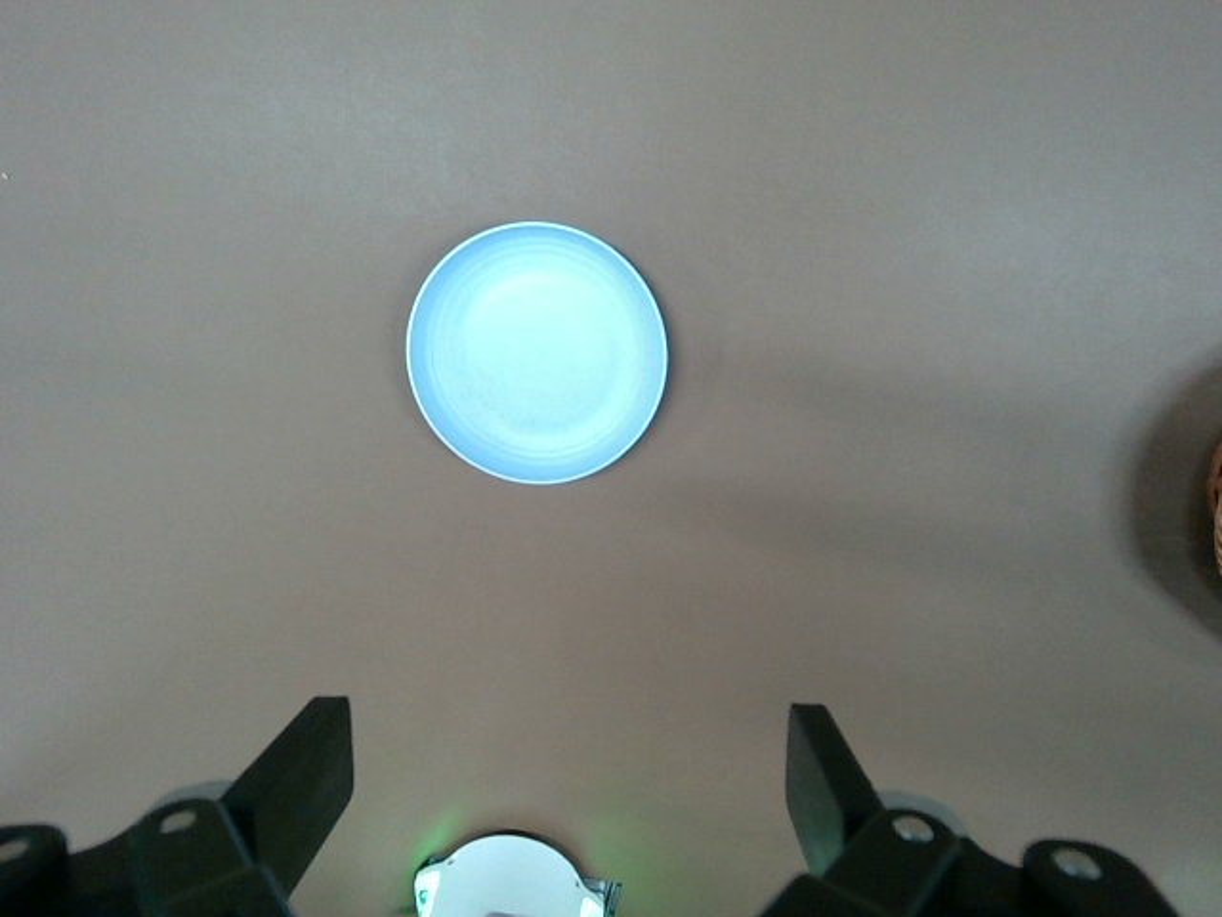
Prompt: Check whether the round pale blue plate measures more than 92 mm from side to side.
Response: Yes

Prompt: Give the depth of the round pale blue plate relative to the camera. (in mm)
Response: Approx. 578 mm

